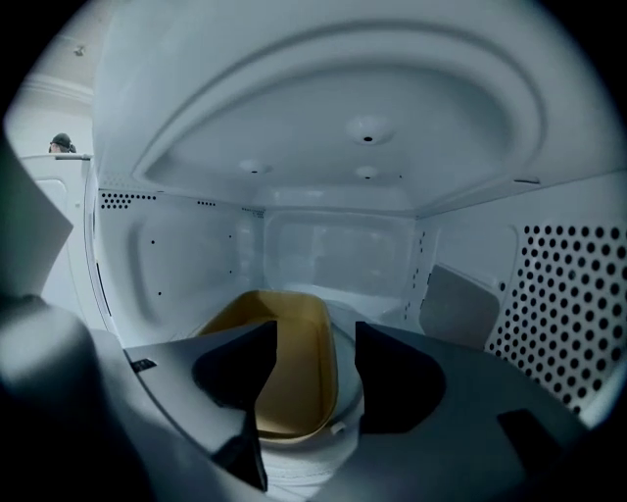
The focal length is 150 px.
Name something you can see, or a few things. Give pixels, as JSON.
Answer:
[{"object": "tan food container", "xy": [293, 362]}]

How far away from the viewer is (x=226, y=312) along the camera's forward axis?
14.8 centimetres
